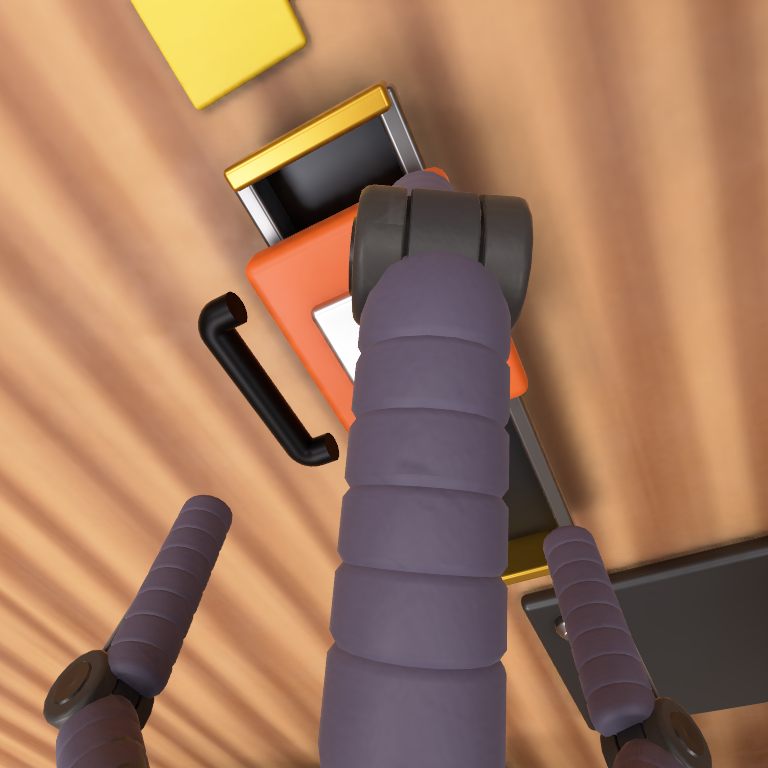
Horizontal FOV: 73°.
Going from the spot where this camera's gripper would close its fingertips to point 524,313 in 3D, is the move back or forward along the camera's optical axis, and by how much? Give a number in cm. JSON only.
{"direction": "forward", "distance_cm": 10.4}

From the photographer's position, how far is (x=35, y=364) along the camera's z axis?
0.853 ft

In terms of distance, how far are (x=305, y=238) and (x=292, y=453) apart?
85 mm

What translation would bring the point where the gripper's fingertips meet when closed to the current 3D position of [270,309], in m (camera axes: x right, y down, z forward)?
(-0.043, -0.041, 0.052)

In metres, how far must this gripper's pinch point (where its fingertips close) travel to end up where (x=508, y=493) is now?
0.167

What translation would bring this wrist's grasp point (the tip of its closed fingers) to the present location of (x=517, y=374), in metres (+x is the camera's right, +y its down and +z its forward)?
(0.046, -0.018, 0.062)

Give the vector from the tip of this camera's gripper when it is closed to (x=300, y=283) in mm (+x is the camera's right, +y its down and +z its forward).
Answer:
(-32, -49, 46)

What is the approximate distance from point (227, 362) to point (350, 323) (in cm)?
4.7

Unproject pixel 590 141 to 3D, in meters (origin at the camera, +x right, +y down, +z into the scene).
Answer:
(0.077, -0.091, 0.195)

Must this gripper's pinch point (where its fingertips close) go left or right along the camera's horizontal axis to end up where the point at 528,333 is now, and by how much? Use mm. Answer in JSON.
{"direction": "right", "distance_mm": 63}

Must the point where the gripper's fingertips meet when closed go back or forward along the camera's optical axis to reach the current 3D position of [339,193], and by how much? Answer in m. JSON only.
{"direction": "forward", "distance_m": 0.067}

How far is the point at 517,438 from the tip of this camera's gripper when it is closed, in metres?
0.142

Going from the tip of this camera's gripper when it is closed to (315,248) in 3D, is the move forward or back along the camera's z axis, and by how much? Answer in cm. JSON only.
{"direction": "forward", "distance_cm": 3.9}

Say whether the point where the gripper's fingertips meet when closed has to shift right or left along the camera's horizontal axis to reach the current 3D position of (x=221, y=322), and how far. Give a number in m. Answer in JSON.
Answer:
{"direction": "left", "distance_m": 0.058}

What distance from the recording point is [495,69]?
0.183m

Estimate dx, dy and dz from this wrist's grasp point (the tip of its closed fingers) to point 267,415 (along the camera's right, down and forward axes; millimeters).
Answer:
(-47, -3, 67)

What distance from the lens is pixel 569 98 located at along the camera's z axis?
18.7 cm

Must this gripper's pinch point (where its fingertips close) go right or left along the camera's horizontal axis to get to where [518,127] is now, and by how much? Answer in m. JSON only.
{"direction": "right", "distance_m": 0.047}

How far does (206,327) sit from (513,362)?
0.359 ft

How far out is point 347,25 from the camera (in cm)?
17.8
